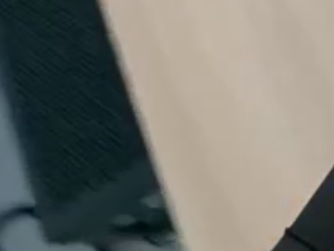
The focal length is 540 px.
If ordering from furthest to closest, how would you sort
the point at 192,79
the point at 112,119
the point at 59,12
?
the point at 59,12 > the point at 112,119 > the point at 192,79

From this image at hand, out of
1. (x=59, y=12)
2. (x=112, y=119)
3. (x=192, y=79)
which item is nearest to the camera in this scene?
(x=192, y=79)

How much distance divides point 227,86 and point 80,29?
2.081ft

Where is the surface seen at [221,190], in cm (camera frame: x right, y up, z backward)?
(2.5, -3.0, -25.3)

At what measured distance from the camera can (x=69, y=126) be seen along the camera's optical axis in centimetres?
84.7

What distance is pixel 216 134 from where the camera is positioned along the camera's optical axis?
0.260 meters

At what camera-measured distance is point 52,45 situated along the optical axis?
0.883 metres

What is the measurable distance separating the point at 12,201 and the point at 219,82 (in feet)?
4.727

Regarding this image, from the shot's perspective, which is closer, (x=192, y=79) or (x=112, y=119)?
(x=192, y=79)

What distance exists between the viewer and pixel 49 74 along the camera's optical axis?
877 mm

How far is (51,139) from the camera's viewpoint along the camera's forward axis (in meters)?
0.859

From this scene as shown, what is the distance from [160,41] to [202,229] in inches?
3.90

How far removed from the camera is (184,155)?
26.6 centimetres

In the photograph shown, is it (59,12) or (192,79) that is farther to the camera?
(59,12)

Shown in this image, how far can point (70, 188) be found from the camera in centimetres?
82.8

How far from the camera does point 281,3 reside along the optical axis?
0.844 feet

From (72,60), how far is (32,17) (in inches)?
4.32

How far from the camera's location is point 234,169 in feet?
0.825

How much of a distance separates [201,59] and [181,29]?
0.021 meters

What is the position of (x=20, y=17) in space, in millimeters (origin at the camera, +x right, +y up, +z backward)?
(-219, 169, -922)

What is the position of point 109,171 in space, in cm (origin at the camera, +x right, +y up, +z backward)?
(-7.4, -6.3, -80.0)

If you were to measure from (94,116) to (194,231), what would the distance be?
0.587 meters
